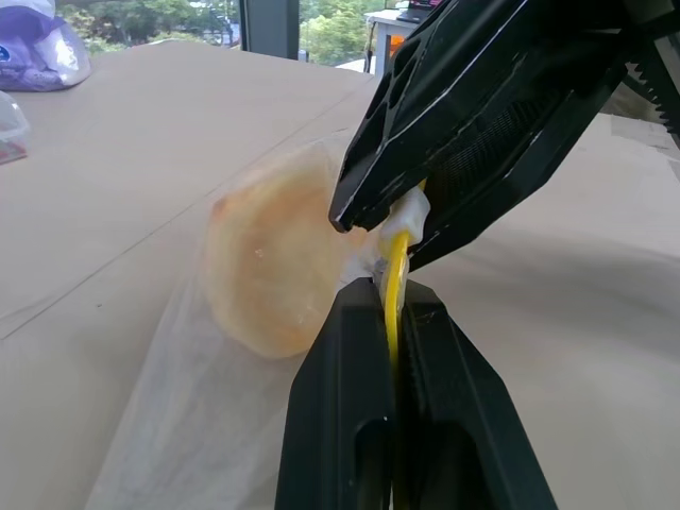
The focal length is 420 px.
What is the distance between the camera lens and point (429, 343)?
0.066 meters

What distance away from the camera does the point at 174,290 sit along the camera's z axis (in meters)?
0.203

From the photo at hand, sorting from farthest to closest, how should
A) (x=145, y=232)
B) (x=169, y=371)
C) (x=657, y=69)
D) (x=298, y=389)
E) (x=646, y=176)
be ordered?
(x=646, y=176)
(x=145, y=232)
(x=169, y=371)
(x=657, y=69)
(x=298, y=389)

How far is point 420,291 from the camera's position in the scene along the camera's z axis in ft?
0.254

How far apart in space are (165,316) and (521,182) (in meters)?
0.162

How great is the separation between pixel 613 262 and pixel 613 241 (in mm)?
27

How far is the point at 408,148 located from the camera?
3.10 inches

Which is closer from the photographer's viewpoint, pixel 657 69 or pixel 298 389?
pixel 298 389

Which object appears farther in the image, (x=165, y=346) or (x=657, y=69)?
(x=165, y=346)

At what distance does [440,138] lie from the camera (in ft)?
0.258

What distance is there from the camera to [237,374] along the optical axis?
0.555ft

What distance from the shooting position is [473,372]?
0.206ft

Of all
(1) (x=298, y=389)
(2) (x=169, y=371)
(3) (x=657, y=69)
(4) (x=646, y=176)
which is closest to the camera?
(1) (x=298, y=389)

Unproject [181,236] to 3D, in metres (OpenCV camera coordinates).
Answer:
(-0.091, -0.013, 0.241)

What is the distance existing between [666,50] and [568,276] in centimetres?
18.0

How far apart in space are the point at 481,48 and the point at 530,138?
0.071 ft

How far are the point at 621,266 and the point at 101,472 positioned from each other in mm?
288

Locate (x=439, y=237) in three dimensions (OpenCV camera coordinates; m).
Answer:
(0.021, -0.004, 0.089)

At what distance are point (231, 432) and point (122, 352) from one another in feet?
0.198

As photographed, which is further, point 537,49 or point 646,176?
point 646,176

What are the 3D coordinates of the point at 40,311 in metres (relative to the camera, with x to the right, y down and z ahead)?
(-0.136, 0.024, 0.189)

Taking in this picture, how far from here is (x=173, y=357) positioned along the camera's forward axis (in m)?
0.174

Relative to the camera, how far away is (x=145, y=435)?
0.486 feet
